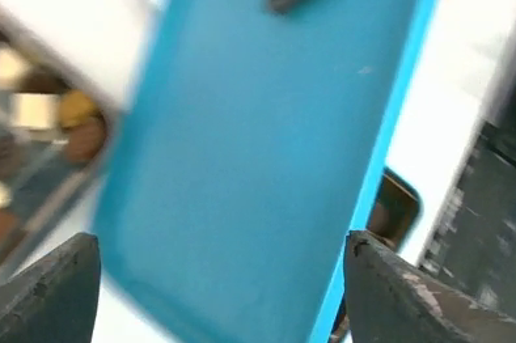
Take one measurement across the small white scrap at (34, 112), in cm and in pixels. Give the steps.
Physical size ≈ 3.4 cm
Opposite edges: (11, 112), (56, 112)
Size in the image = 56 − 11 = 45 px
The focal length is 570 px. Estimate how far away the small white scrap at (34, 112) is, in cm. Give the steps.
Depth = focal length × physical size / size in the image = 570 × 3.4 / 45 = 43.1 cm
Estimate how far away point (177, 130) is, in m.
0.256
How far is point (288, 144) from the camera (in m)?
0.200
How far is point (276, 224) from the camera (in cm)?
19.3
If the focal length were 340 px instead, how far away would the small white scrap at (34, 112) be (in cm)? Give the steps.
Depth = focal length × physical size / size in the image = 340 × 3.4 / 45 = 25.7 cm
